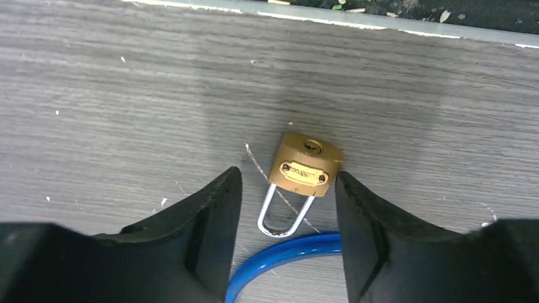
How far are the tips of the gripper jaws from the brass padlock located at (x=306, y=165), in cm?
1.9
